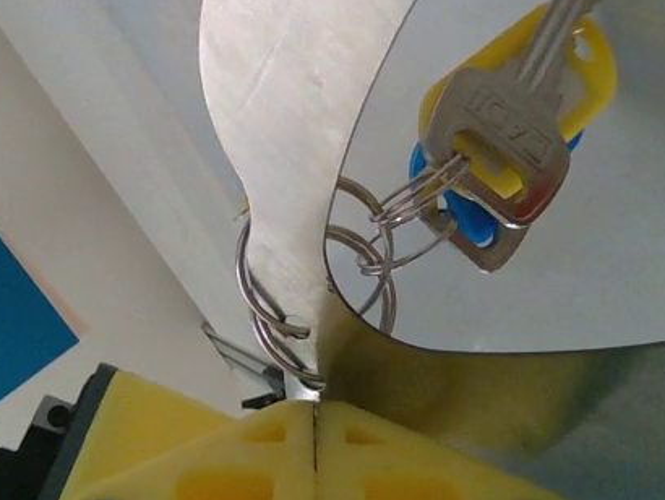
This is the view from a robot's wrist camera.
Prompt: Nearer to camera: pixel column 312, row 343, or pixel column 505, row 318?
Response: Pixel column 312, row 343

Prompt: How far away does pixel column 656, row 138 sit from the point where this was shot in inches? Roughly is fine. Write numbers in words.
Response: Five inches

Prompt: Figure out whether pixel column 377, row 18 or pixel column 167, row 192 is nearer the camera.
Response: Pixel column 377, row 18

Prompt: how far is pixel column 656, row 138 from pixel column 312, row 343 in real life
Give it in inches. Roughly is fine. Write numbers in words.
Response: Three inches

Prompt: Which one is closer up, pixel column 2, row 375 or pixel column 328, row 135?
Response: Pixel column 328, row 135

